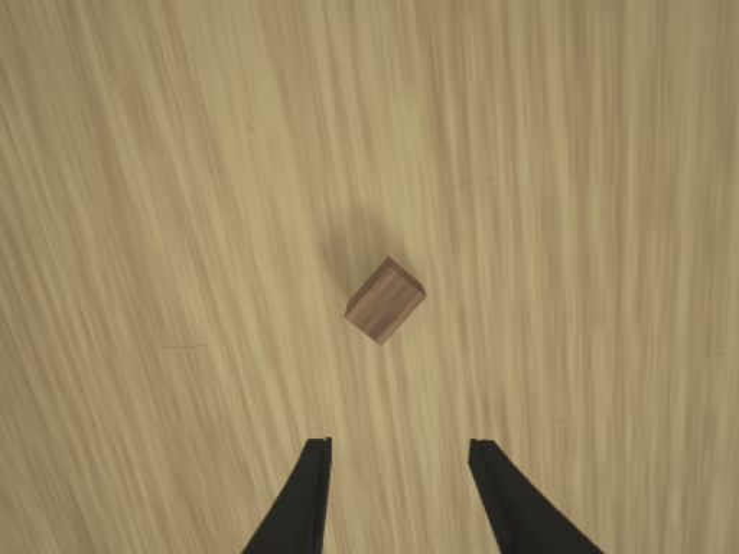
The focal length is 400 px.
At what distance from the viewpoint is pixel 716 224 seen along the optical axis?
205 mm

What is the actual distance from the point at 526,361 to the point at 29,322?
28.3 centimetres

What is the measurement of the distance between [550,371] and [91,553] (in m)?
0.319

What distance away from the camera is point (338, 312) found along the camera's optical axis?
8.73 inches

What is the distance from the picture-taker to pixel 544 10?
7.24 inches

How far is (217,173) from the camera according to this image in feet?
0.674

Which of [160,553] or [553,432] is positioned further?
[160,553]

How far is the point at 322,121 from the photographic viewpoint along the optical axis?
7.80 inches

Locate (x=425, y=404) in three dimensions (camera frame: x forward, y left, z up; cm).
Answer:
(23.4, -3.2, -7.5)

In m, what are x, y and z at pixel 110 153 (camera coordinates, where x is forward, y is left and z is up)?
(0.204, 0.132, 0.063)

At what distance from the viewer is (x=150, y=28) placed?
0.190 m

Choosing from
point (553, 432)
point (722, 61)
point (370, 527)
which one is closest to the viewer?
point (722, 61)

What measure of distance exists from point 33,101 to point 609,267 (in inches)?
12.03

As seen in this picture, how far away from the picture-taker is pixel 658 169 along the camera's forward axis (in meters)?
0.199

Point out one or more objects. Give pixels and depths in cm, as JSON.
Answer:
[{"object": "block", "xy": [384, 302], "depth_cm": 19.5}]

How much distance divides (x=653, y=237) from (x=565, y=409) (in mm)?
106

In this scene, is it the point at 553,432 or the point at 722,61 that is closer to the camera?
the point at 722,61

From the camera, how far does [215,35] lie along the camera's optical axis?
19.0 centimetres
